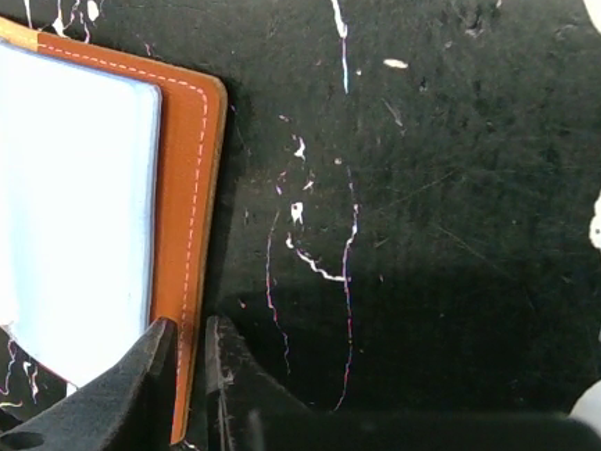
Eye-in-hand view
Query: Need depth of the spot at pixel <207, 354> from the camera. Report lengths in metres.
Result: 0.145 metres
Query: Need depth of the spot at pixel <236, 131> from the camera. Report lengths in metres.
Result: 0.134 metres
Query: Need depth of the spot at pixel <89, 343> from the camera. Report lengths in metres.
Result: 0.164 metres
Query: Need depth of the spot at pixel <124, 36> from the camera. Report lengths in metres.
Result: 0.144 metres
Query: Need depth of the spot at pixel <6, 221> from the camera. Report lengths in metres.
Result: 0.168 metres
